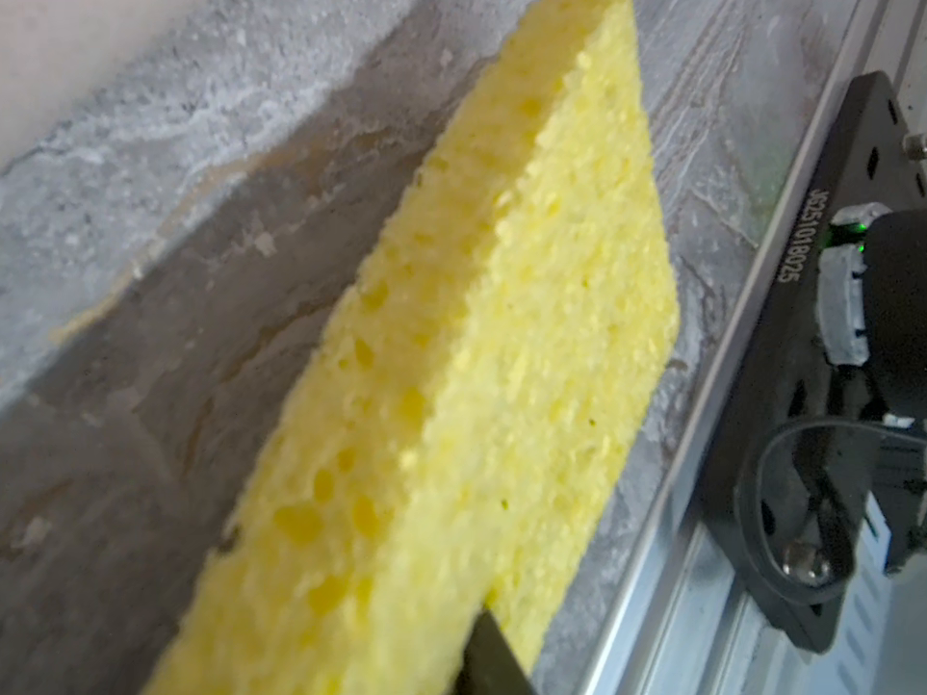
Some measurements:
**Question:** I need to line up with the yellow sponge seen at column 462, row 359. How far sideways (centimeters)? Say it as you would aloud.
**Answer:** one centimetre right

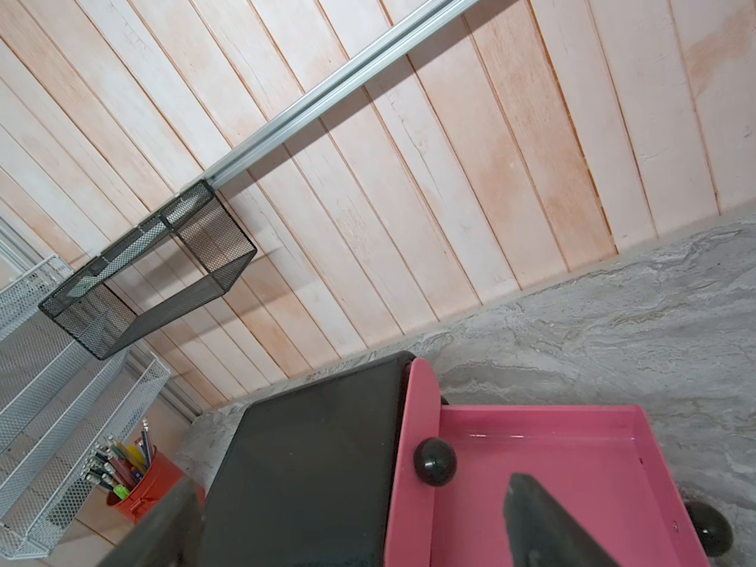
**Question:** I need to line up with the pink drawer seen at column 553, row 464. How far sideways (centimeters)? Say it as you would aloud.
**Answer:** seventeen centimetres right

